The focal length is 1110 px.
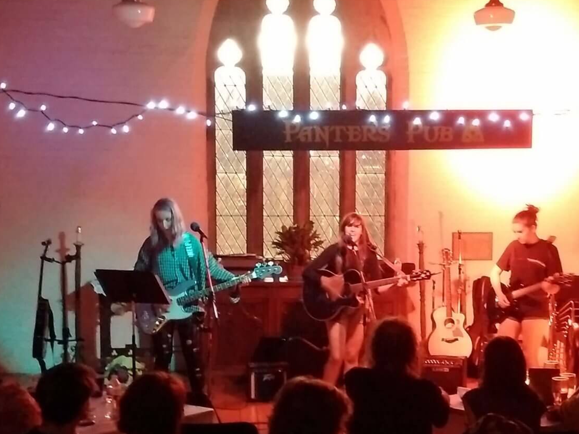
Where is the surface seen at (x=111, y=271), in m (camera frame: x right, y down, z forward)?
(-1.30, 0.40, 8.14)

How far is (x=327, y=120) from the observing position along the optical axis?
361 inches

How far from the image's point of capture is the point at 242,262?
10.6 m

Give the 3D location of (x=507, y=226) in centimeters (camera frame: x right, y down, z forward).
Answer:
(212, 9, 1072)

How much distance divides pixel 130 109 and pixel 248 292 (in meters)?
2.12

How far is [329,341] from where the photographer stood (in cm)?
900

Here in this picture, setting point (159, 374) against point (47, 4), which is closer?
point (159, 374)

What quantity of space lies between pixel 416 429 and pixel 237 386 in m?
5.07

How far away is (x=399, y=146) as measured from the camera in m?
9.29

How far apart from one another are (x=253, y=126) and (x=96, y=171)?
1.96 meters

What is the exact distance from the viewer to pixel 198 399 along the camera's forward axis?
26.6ft

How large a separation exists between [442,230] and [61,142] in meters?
3.70

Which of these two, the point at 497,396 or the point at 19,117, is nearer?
the point at 497,396

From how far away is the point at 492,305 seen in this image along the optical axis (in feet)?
30.7

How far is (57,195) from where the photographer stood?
411 inches

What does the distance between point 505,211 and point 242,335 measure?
2.92m

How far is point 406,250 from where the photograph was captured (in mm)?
10758

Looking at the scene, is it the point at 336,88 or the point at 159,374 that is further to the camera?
the point at 336,88

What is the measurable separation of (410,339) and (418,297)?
5.82m

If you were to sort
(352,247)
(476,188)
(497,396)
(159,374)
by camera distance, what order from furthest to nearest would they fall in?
1. (476,188)
2. (352,247)
3. (497,396)
4. (159,374)

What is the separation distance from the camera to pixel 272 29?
10956 millimetres

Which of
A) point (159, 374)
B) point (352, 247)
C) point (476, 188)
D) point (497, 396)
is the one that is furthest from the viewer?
point (476, 188)

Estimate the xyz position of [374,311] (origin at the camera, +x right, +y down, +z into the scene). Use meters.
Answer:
(0.76, 0.84, 9.78)
